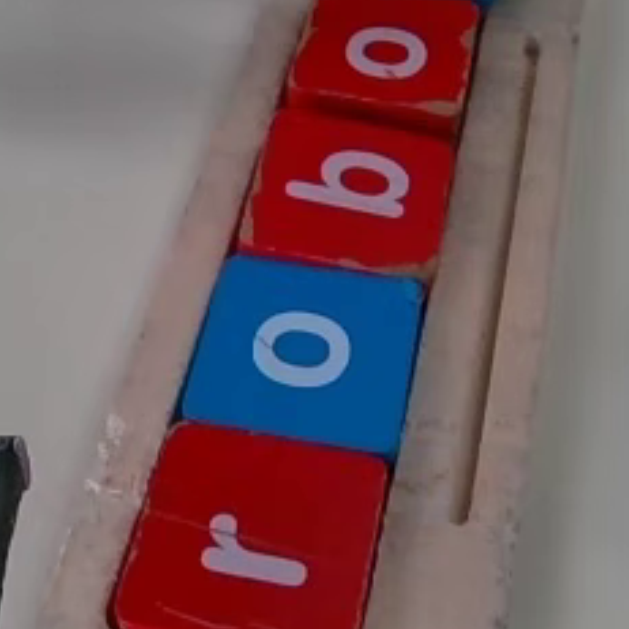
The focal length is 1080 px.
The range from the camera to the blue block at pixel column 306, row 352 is 16.0 cm.
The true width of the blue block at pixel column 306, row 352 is 3.1 cm.
